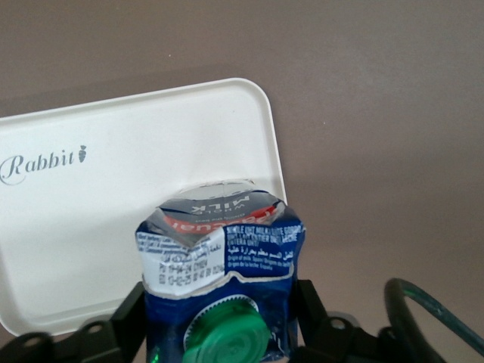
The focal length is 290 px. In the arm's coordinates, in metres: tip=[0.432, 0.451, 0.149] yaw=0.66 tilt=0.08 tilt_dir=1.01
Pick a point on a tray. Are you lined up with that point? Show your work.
Tray: pixel (88, 169)
Spot straight below the gripper: (222, 227)
Offset right in the picture ≈ -0.131 m
Offset up in the picture ≈ 0.063 m
Picture right, in the arm's axes = (cos(yaw), sin(yaw)) = (cos(0.66), sin(0.66)) = (0.790, 0.613)
Picture up, in the arm's axes = (-sin(yaw), cos(yaw)) = (-0.613, 0.790)
Move = offset right * picture right + offset up * picture up = -0.131 * (0.790, 0.613) + 0.063 * (-0.613, 0.790) = (-0.142, -0.031) m
Goal = tip + move = (0.432, 0.451) + (-0.142, -0.031) = (0.290, 0.420) m
Length of the move = sqrt((-0.142)^2 + (-0.031)^2) = 0.145 m
Lined up (within 0.02 m)? 0.145 >= 0.02, so no
